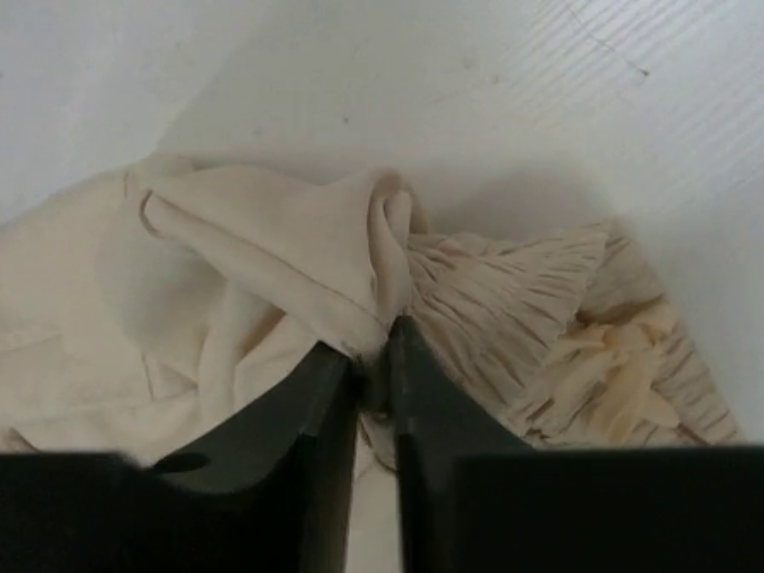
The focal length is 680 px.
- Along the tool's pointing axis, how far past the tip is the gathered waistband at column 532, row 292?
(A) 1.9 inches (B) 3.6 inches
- (A) 1.9 inches
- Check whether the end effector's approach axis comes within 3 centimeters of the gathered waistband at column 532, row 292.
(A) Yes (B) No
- (B) No
